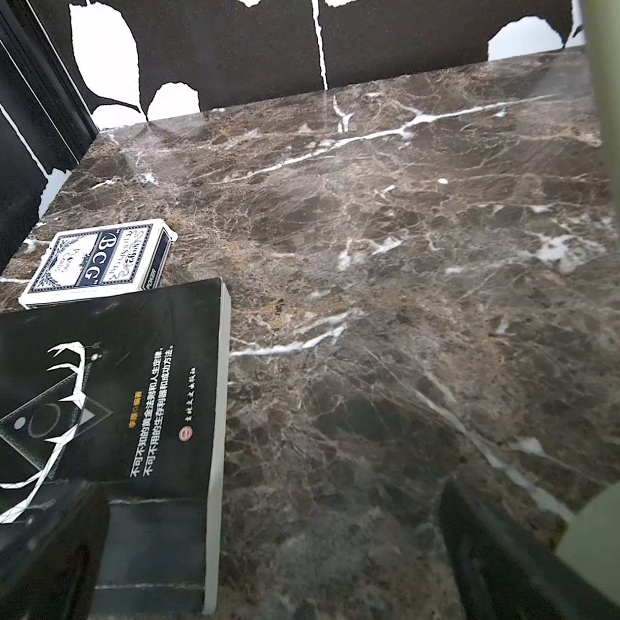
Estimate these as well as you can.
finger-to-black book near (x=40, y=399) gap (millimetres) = 155
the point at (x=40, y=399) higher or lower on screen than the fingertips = higher
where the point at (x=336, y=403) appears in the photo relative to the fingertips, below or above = above
